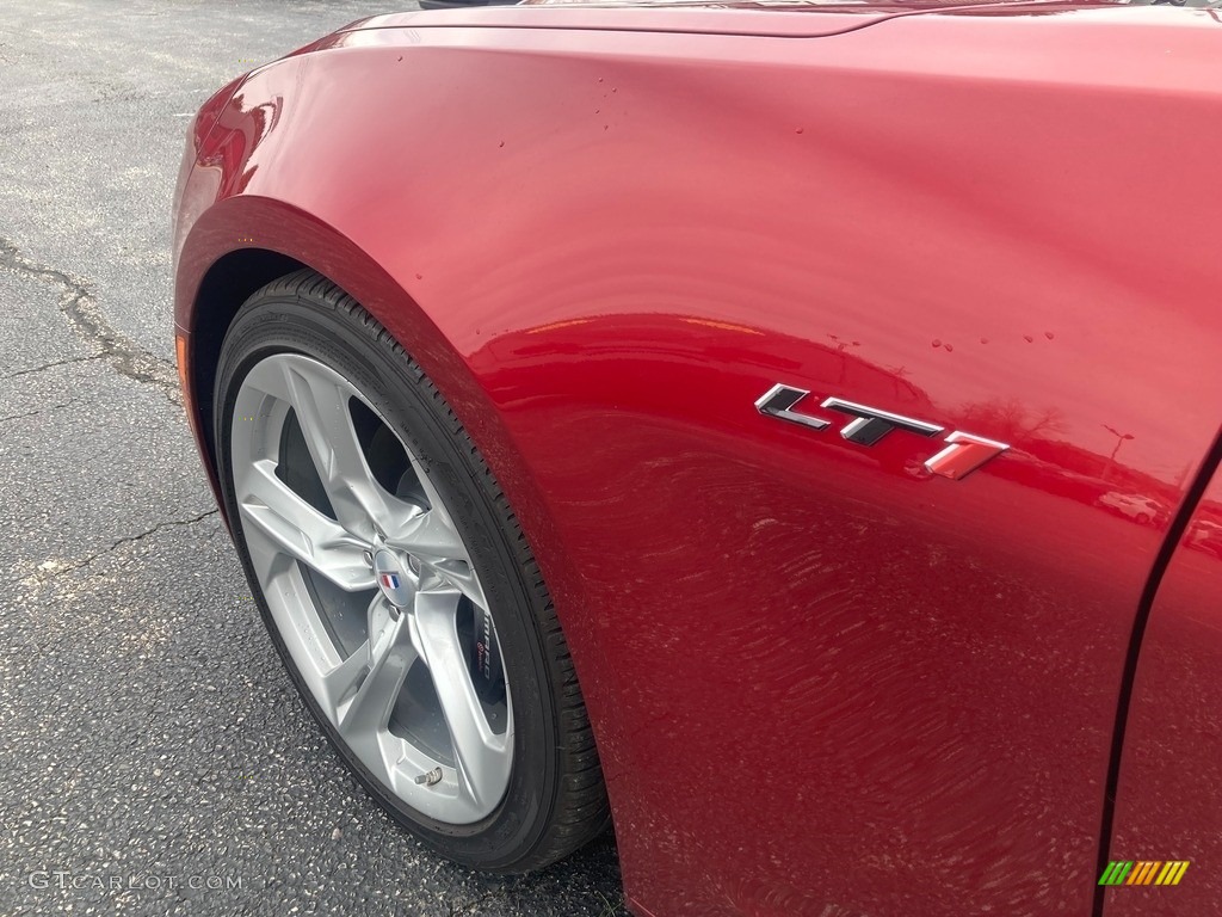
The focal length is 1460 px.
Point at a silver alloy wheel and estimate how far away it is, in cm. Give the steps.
Position in the image: (370, 589)
Opposite edges: (267, 357), (476, 819)
Span in the image = sqrt((476 - 267)^2 + (819 - 357)^2) = 507 px
Real span ≈ 54.7 cm
Depth = focal length * real span / span in the image = 1460 * 54.7 / 507 = 157.5 cm
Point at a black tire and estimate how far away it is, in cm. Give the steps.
Position in the image: (497, 554)
Opposite edges: (291, 275), (569, 853)
Span in the image = sqrt((569 - 291)^2 + (853 - 275)^2) = 641 px
Real span ≈ 59.5 cm
Depth = focal length * real span / span in the image = 1460 * 59.5 / 641 = 135.5 cm
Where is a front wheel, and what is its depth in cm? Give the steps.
Position in the image: (400, 584)
Opposite edges: (258, 291), (537, 863)
Span in the image = sqrt((537 - 258)^2 + (863 - 291)^2) = 636 px
Real span ≈ 66.1 cm
Depth = focal length * real span / span in the image = 1460 * 66.1 / 636 = 151.7 cm
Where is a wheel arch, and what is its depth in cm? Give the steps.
Position in the image: (396, 313)
Opposite edges: (195, 225), (582, 599)
Span in the image = sqrt((582 - 195)^2 + (599 - 225)^2) = 538 px
Real span ≈ 50.7 cm
Depth = focal length * real span / span in the image = 1460 * 50.7 / 538 = 137.6 cm
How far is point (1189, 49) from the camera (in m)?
1.018
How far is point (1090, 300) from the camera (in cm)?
98.5
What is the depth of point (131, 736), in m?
1.768
